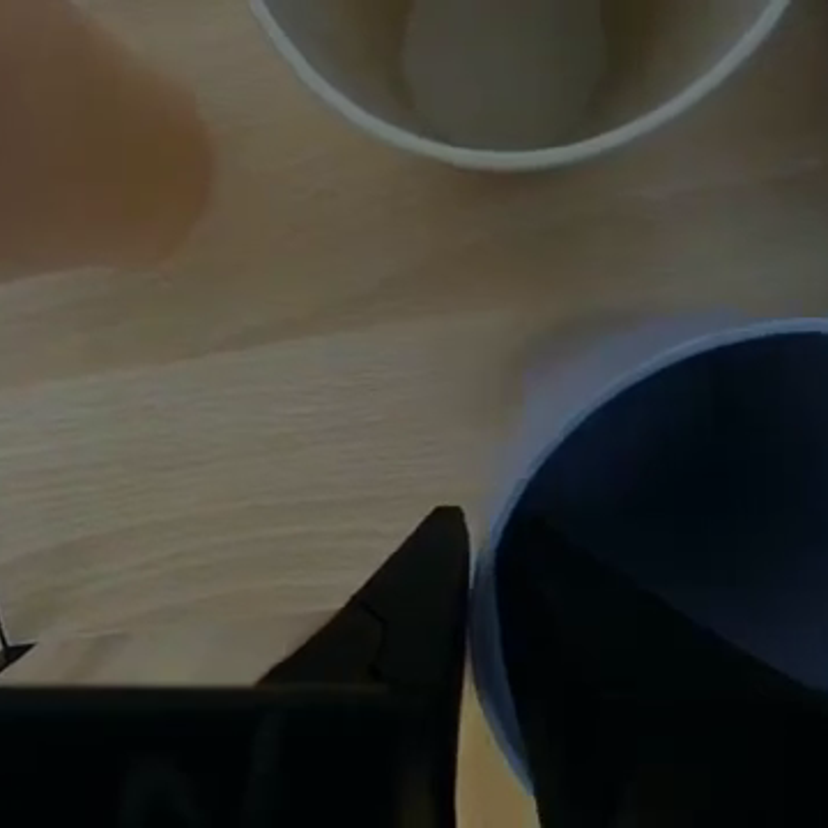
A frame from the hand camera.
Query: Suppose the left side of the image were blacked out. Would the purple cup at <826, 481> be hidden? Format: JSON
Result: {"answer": "no"}
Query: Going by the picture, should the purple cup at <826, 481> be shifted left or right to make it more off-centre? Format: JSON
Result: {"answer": "right"}
